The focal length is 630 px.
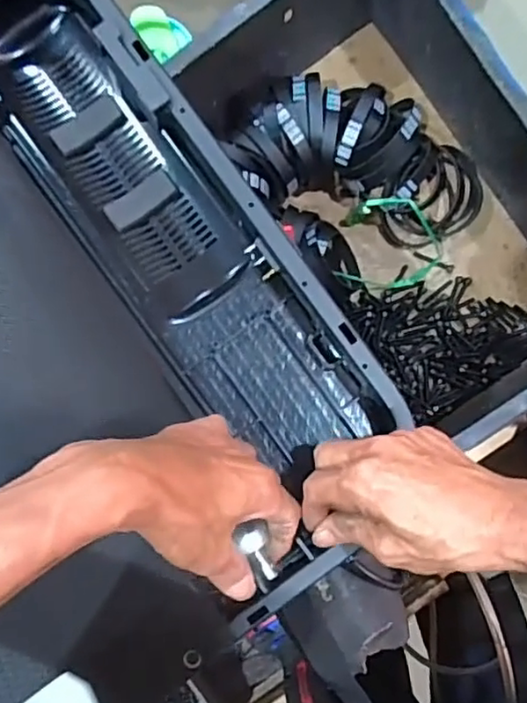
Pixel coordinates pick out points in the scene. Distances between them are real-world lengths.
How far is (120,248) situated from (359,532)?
10.86 inches

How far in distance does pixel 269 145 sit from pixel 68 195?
277 millimetres

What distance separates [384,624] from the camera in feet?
1.483

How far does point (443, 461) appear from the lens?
358 millimetres

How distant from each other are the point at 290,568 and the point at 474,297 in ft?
1.523

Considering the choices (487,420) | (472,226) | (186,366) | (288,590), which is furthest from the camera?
(472,226)

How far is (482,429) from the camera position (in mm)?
603

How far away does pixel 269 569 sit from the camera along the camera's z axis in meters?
0.414

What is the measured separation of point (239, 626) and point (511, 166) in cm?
53.8

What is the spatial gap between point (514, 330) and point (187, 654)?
1.759 ft

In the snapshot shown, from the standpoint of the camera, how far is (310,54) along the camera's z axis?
77.3 centimetres

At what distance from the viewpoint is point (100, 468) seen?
0.983 ft

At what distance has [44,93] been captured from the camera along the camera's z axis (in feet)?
1.662

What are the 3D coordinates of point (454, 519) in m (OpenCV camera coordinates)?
(0.105, 0.093, 0.332)

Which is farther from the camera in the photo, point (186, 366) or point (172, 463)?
point (186, 366)

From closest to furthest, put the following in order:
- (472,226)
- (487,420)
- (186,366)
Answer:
1. (186,366)
2. (487,420)
3. (472,226)

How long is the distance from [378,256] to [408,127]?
0.143 meters

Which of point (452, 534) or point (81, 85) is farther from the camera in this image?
point (81, 85)

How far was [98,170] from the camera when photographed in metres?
0.508

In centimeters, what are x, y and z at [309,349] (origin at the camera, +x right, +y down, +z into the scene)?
(3.4, 0.1, 46.9)

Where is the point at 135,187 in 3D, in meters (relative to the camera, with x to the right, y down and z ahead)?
(-0.097, -0.122, 0.505)

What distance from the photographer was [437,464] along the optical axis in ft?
1.169

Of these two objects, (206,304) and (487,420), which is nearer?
(206,304)
